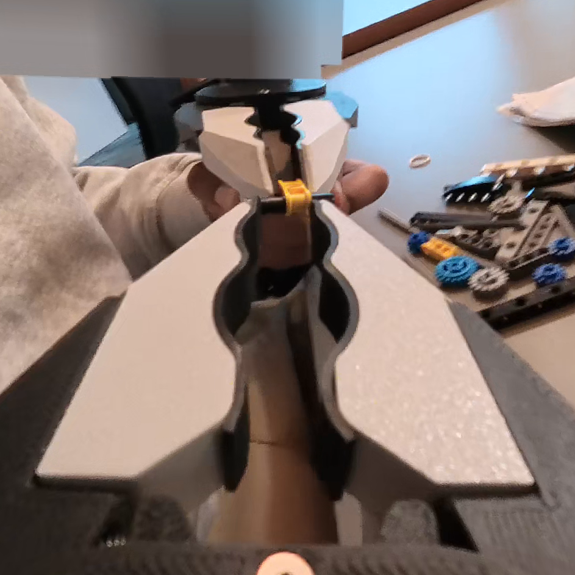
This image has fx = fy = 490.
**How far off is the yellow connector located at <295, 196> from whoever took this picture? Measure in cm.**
15.3

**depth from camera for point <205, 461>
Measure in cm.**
7.1

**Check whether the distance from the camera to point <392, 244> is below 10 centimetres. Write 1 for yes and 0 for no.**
0

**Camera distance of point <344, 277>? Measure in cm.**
10.1

